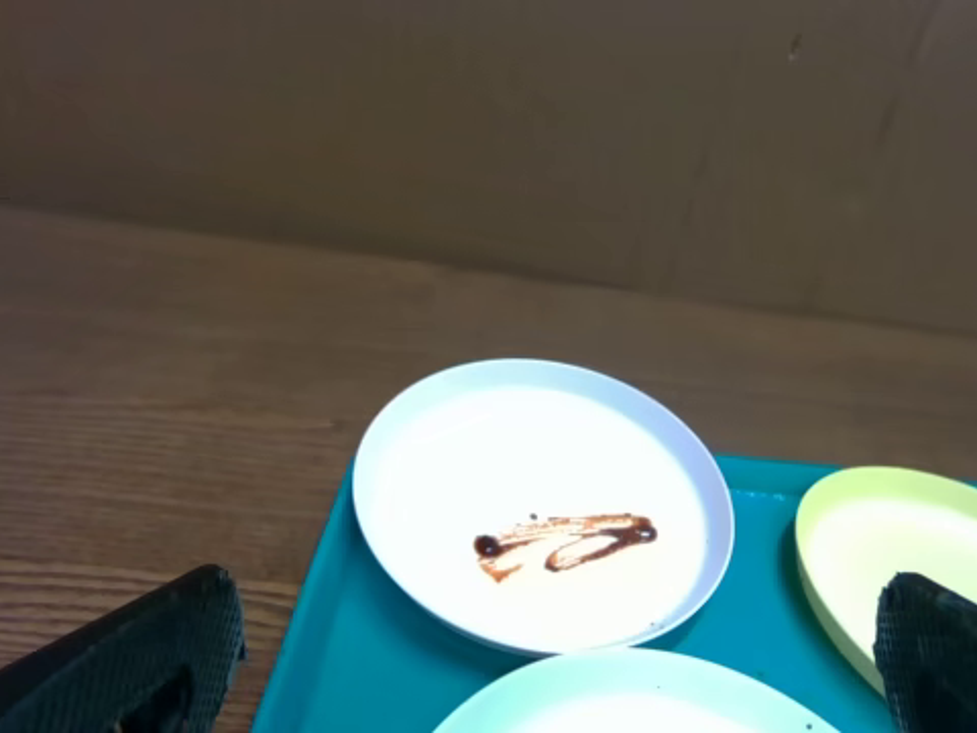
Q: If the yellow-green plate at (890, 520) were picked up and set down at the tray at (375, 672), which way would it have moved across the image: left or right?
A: Left.
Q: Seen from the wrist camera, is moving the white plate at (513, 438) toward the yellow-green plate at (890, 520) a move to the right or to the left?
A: Right.
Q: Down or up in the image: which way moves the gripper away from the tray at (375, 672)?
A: Up.
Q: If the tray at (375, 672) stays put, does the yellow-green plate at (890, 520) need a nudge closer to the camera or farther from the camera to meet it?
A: Closer.
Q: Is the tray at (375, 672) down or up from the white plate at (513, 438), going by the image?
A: Down.
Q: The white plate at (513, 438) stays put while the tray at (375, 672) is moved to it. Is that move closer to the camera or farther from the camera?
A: Farther.
